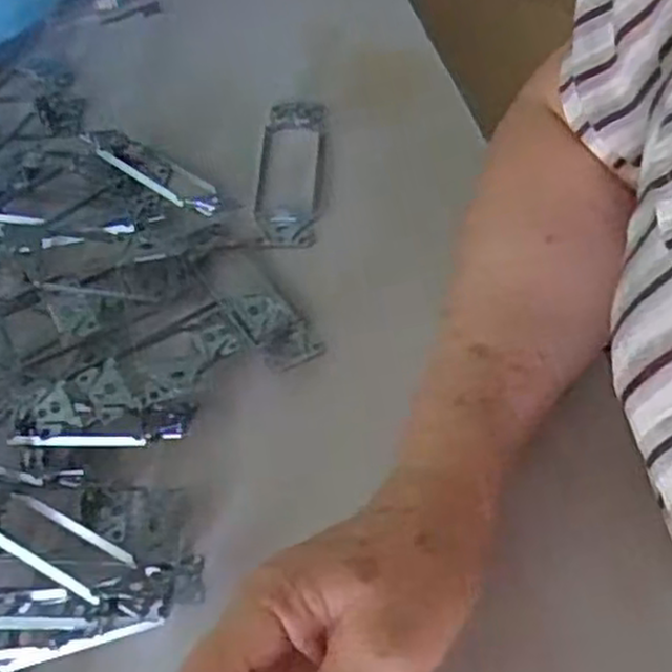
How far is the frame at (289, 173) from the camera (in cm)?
49.0
